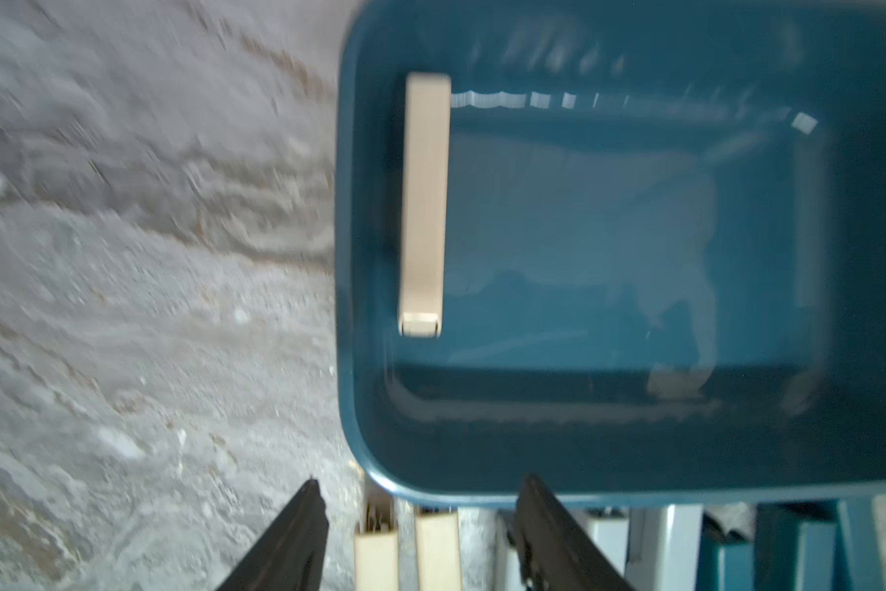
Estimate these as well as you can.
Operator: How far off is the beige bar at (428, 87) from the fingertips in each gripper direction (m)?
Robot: right: 0.003 m, then up: 0.104 m, then forward: 0.160 m
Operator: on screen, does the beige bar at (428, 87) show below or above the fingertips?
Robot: above
